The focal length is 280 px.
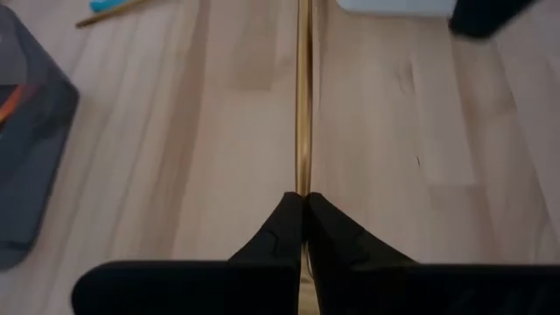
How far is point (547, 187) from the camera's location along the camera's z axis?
0.234 m

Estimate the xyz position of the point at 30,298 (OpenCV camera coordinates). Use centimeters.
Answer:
(-18.5, 10.2, 20.7)

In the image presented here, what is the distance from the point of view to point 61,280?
8.31 inches

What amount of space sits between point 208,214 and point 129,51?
8.04 inches

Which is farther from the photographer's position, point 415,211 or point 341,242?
point 415,211

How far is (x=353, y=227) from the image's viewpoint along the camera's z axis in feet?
0.249

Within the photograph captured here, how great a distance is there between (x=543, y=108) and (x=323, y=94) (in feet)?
0.679

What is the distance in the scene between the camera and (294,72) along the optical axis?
28.4 cm

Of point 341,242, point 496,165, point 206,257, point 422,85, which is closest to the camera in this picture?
point 341,242

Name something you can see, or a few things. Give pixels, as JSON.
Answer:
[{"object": "gold utensil", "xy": [304, 104]}]

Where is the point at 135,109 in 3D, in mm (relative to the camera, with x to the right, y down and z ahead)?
(-141, -48, 271)

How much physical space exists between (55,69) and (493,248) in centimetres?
39.3

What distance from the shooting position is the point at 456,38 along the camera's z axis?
299 millimetres

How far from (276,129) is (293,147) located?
2.4 centimetres

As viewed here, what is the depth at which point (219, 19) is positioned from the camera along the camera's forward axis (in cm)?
31.5

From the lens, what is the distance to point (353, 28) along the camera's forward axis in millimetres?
307

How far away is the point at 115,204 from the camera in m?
0.234

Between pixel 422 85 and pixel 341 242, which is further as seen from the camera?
pixel 422 85
